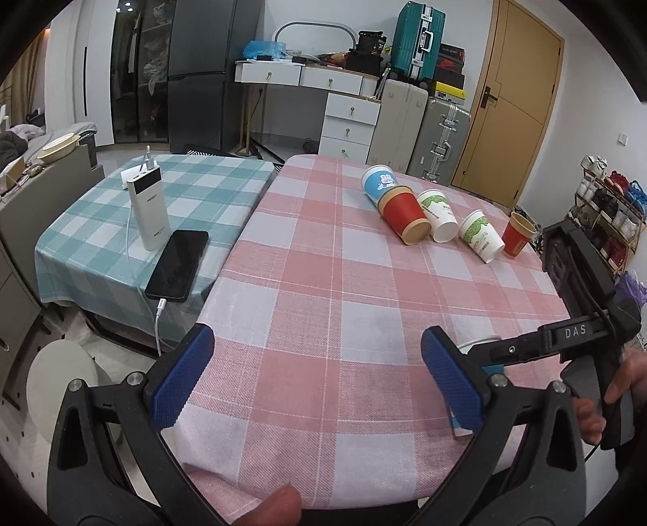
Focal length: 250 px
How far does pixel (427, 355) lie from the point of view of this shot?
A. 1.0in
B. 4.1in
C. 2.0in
B.

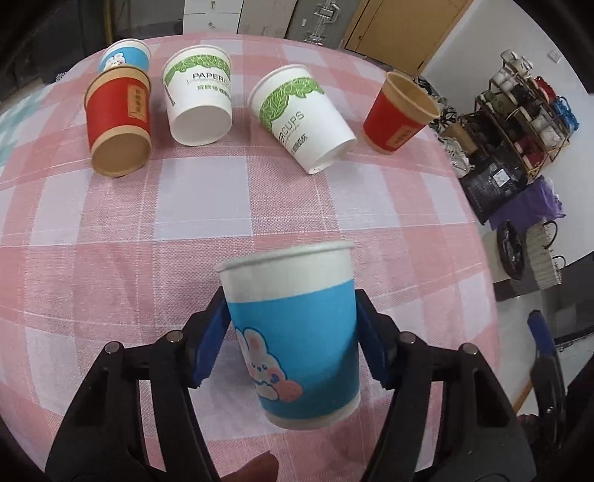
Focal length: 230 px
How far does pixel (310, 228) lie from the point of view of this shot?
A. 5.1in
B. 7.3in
B.

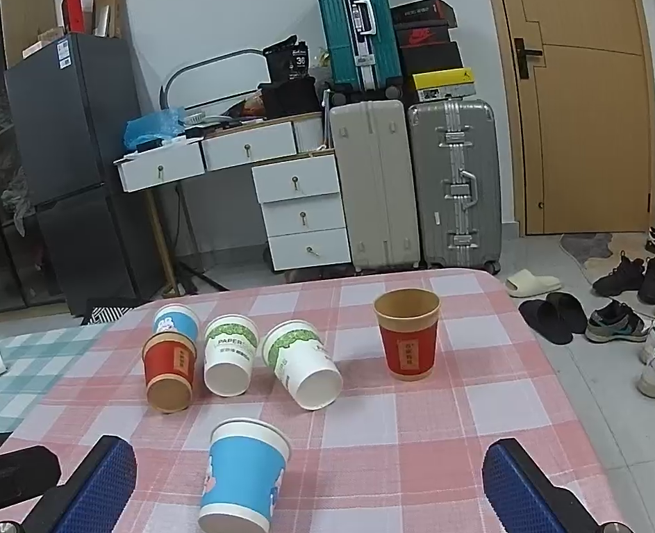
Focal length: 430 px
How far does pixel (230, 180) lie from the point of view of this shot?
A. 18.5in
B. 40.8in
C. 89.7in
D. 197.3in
C.

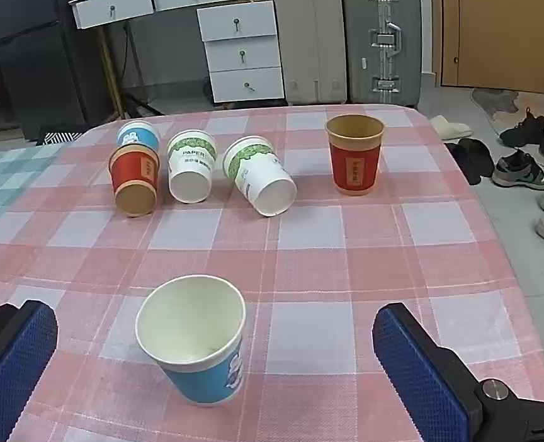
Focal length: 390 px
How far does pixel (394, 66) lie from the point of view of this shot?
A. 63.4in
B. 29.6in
A.

